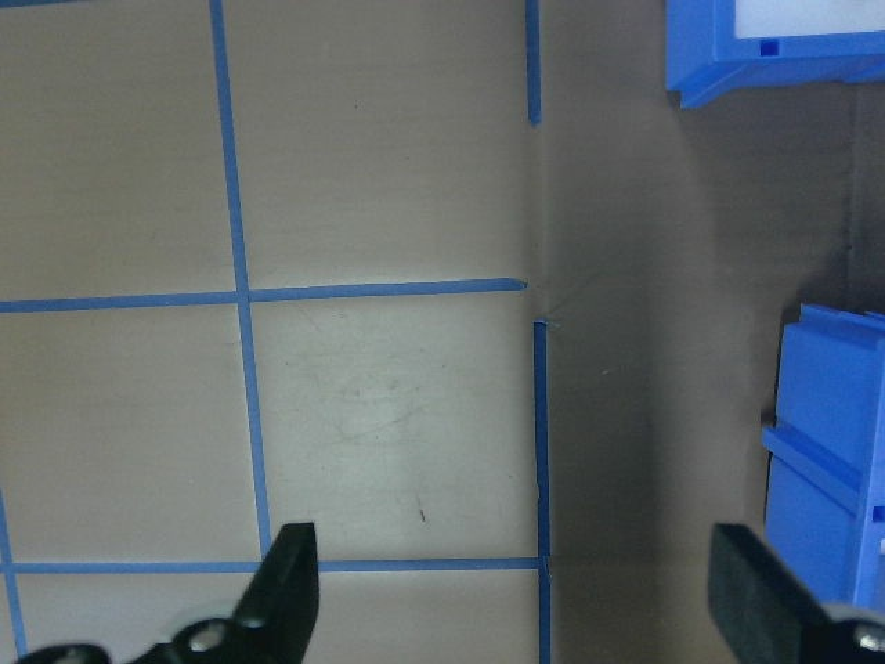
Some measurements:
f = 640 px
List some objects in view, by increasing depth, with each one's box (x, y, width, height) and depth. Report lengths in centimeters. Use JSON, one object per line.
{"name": "blue plastic bin", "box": [667, 0, 218, 108], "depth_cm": 36.6}
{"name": "blue plastic bin", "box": [763, 306, 122, 304], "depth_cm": 42.3}

